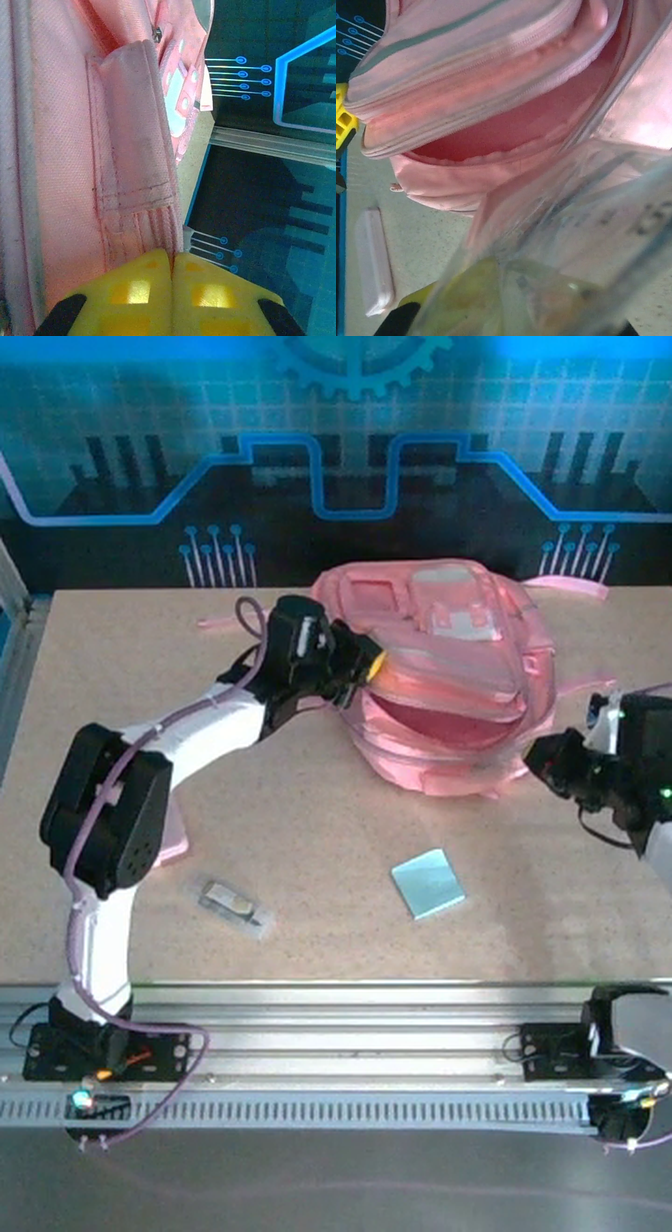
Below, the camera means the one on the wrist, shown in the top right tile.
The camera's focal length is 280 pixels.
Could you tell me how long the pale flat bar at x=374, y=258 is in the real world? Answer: The object referred to as the pale flat bar at x=374, y=258 is roughly 20.6 cm long.
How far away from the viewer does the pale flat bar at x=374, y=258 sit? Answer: The z-distance from the camera to the pale flat bar at x=374, y=258 is 51.1 cm.
